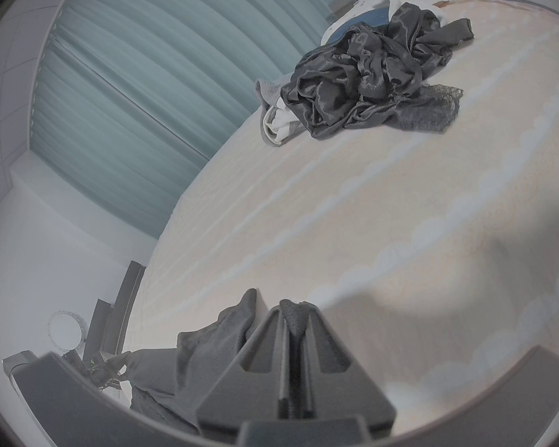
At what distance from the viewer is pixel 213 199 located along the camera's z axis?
19.13 inches

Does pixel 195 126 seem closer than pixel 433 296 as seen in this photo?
No

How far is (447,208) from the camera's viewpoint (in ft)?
0.271

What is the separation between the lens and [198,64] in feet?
3.238

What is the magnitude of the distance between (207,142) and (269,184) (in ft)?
4.943

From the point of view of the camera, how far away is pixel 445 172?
9.1cm

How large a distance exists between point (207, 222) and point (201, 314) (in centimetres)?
23.1

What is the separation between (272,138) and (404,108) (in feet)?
0.824

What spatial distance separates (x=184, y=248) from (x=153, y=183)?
1.752m

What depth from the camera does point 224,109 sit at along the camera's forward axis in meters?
1.263

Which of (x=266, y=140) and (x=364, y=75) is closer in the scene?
(x=364, y=75)

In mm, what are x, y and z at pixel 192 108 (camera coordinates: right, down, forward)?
(-752, -961, 1231)

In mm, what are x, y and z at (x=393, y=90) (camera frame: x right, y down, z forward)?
(122, -143, 136)

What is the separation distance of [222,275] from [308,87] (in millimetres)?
285

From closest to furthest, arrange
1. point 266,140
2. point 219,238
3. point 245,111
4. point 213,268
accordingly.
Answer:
1. point 213,268
2. point 219,238
3. point 266,140
4. point 245,111

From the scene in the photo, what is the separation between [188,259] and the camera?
0.384 m

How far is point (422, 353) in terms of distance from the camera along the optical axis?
0.061 meters

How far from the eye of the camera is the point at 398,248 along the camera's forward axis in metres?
0.099

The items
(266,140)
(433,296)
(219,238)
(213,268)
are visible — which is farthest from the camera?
(266,140)

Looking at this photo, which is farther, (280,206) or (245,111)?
(245,111)

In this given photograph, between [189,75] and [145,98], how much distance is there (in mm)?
477

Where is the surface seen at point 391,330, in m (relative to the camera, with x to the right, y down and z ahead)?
(0.062, 0.062, 0.079)

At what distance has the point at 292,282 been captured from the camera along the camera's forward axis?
0.491 ft
